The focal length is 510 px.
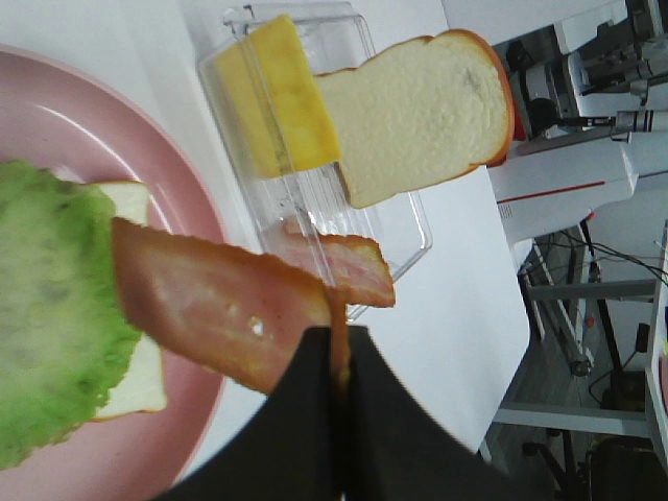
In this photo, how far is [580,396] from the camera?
3.131 metres

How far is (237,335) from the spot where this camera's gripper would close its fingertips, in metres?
0.038

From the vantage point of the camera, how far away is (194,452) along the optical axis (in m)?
0.240

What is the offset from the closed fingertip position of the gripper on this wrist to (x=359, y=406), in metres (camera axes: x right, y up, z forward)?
(0.004, 0.003, -0.037)

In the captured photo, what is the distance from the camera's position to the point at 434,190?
0.538m

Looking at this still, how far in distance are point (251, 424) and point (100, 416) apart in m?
0.171

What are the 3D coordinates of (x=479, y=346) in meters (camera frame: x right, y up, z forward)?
(0.162, -0.130, 0.570)

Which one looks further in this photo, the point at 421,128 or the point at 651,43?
the point at 651,43

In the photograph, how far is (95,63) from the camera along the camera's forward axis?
26.5 centimetres

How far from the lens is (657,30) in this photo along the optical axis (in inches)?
89.26

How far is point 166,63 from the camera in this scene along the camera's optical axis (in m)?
0.298

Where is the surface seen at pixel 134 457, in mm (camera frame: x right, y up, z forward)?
(-91, -106, 239)

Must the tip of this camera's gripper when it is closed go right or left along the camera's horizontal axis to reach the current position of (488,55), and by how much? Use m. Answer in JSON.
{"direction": "right", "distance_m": 0.101}

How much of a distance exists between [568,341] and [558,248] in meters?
0.549

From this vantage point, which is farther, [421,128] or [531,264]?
[531,264]

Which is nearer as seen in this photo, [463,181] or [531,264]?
[463,181]

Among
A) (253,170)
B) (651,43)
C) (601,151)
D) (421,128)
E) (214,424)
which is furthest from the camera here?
(651,43)

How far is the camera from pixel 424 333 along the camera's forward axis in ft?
1.583

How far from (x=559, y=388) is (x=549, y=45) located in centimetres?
205.8

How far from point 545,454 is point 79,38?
2.701 meters

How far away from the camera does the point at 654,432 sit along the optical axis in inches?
60.27

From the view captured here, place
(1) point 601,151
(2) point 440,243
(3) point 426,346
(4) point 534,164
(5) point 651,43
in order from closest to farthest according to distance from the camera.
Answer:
(3) point 426,346 → (2) point 440,243 → (1) point 601,151 → (4) point 534,164 → (5) point 651,43

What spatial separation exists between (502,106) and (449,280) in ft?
0.786

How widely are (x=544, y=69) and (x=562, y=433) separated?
2.150m

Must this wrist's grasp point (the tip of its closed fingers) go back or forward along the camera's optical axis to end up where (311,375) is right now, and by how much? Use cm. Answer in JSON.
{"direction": "back", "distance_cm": 2.8}

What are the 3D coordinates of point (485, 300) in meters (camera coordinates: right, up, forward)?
(0.179, -0.084, 0.601)

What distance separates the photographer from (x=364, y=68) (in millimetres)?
364
